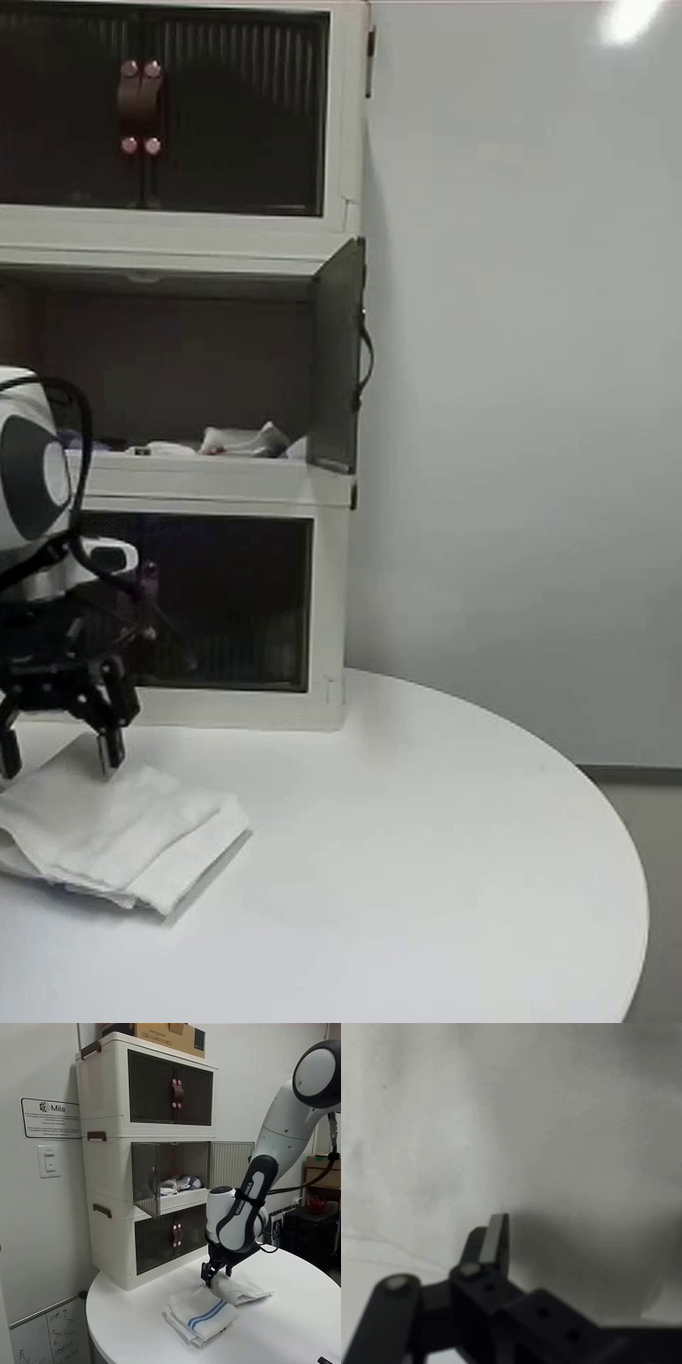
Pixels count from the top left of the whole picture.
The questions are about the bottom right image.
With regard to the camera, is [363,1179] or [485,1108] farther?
[363,1179]

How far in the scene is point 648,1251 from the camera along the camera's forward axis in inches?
5.52

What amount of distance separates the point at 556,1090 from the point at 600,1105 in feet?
0.050

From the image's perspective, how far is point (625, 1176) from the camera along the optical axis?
132 millimetres

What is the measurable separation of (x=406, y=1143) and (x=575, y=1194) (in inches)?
2.58

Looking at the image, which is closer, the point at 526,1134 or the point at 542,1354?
the point at 542,1354

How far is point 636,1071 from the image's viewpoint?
12.0 centimetres

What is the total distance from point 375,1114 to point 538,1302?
9.7 cm

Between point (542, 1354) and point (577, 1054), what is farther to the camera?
point (577, 1054)

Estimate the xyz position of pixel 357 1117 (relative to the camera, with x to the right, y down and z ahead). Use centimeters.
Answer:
(-5.7, -2.8, 15.5)

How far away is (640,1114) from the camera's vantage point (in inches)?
4.87

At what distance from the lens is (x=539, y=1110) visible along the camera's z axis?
13.5 centimetres

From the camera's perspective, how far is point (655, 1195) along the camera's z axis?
0.131m

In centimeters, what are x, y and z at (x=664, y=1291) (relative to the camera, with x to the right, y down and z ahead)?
(7.8, 5.0, 20.3)

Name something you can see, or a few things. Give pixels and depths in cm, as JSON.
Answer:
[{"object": "plain cloth", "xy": [587, 1106], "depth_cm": 12.9}]

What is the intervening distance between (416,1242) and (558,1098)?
8.6cm

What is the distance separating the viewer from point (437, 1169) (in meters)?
0.156

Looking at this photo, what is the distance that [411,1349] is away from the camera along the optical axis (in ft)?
0.314
